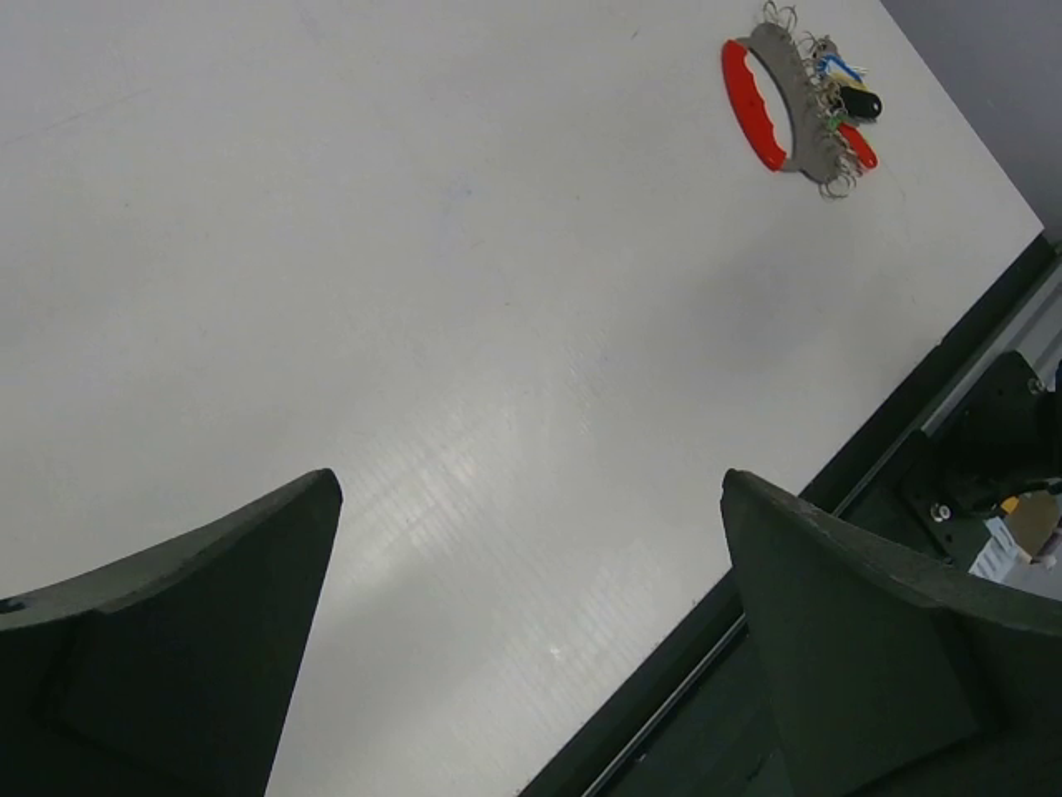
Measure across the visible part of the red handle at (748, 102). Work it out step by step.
Physical size ~ 11.4 cm
Endpoints: (726, 43), (774, 170)
Size in the image = sqrt((774 - 726)**2 + (170 - 43)**2) = 136 px
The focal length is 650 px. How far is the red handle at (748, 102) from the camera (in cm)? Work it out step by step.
Distance = focal length * physical size / size in the image = 650 * 11.4 / 136 = 54.5 cm
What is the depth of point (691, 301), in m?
0.461
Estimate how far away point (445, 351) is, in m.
0.394
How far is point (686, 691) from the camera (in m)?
0.399
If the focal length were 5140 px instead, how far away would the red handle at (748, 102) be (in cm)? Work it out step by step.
Distance = focal length * physical size / size in the image = 5140 * 11.4 / 136 = 430.9 cm
